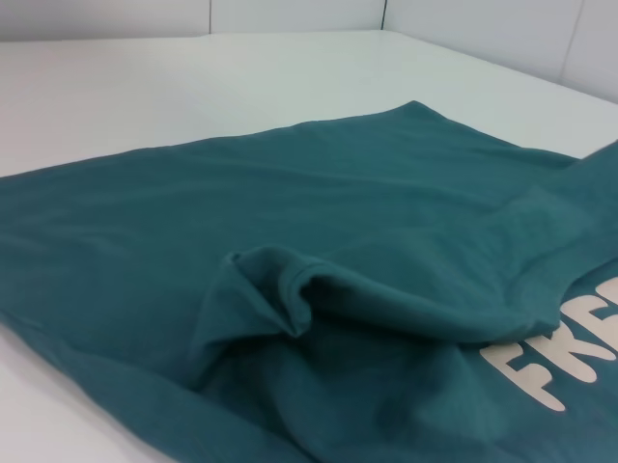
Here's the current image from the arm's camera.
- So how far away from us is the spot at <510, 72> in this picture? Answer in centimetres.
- about 96.3 cm
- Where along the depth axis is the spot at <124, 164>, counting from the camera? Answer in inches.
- about 19.2 in
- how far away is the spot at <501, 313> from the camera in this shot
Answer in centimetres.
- about 34.7 cm
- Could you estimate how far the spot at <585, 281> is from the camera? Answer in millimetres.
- about 402 mm
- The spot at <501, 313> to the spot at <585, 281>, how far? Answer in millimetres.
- about 94 mm
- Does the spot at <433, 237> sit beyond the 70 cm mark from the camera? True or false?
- false
